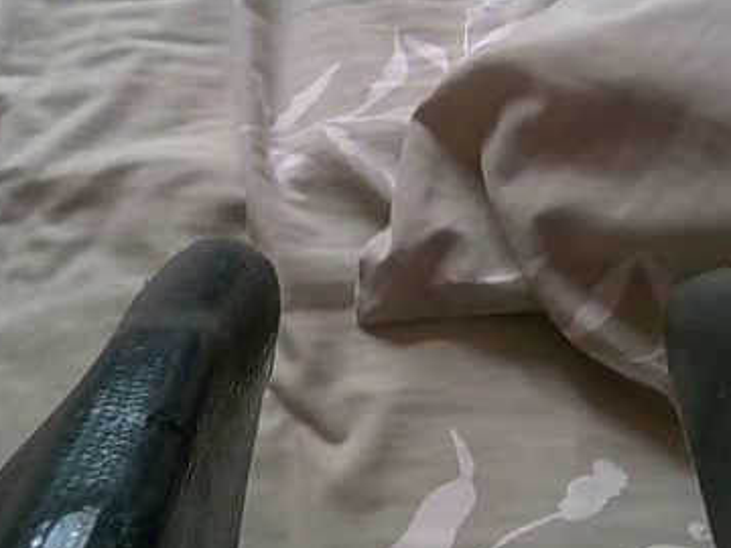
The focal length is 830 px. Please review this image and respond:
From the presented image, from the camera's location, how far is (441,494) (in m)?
0.32

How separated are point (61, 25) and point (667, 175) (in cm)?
32.8

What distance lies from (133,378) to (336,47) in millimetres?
368

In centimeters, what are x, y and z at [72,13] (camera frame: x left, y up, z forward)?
(15.9, 14.2, 44.6)

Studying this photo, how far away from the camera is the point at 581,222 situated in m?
0.31

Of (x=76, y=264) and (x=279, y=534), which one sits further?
(x=76, y=264)

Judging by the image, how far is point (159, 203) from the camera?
1.263ft

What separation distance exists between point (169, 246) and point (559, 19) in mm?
196

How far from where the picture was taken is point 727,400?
0.08m

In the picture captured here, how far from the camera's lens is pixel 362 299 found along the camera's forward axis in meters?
0.35

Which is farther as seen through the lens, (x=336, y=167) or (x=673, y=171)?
(x=336, y=167)

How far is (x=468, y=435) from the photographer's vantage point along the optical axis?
0.33 metres

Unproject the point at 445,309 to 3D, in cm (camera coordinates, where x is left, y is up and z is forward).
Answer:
(-3.4, -1.5, 34.4)

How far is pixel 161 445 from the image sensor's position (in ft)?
0.21

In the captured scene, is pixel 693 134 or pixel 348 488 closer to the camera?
pixel 693 134

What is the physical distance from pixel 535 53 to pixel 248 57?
172 mm

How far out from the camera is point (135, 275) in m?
0.37

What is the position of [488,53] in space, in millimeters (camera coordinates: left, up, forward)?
(-48, 86, 314)

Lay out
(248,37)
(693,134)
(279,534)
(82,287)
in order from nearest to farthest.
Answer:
(693,134), (279,534), (82,287), (248,37)

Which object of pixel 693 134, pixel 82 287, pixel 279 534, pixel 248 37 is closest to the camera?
pixel 693 134

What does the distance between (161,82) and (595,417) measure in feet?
0.88

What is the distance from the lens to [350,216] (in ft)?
1.20
